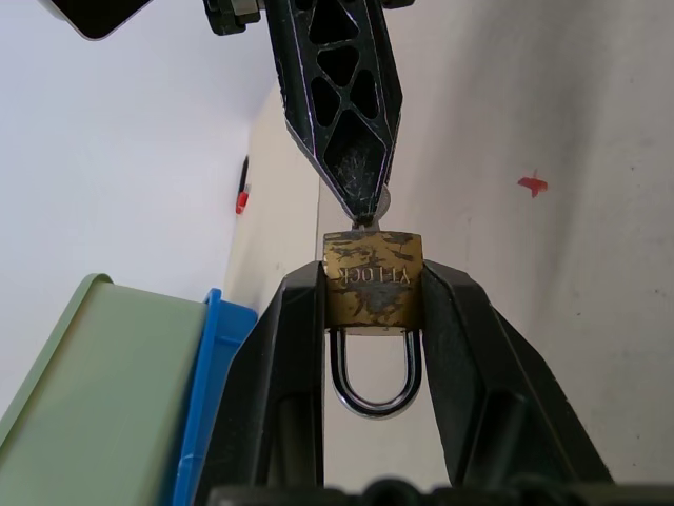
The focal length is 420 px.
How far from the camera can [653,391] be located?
0.108m

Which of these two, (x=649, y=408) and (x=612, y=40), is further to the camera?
(x=612, y=40)

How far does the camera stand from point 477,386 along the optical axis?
6.1 centimetres

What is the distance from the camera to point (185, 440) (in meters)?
0.381

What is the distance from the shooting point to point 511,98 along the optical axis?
0.620 ft

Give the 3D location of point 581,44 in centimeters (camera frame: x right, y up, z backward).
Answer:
(9.4, 8.0, -15.9)

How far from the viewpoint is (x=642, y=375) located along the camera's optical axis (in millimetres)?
111

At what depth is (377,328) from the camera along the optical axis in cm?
8.9

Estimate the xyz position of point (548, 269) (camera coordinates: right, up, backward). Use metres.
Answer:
(0.074, -0.006, -0.147)

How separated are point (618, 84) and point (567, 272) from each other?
6.7 cm

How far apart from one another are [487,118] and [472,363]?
0.551ft

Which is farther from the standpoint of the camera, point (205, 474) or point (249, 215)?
point (249, 215)

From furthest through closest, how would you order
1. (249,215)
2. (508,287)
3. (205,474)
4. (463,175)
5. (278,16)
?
(249,215) → (463,175) → (508,287) → (278,16) → (205,474)

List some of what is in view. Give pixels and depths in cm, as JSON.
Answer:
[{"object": "brass padlock", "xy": [372, 277], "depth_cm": 9.1}, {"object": "key", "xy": [383, 205], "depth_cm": 10.5}]

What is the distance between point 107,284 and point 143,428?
0.170m

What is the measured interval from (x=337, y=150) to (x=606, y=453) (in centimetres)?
11.1

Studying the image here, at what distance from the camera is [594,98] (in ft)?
0.485

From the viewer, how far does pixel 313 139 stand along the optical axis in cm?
9.9
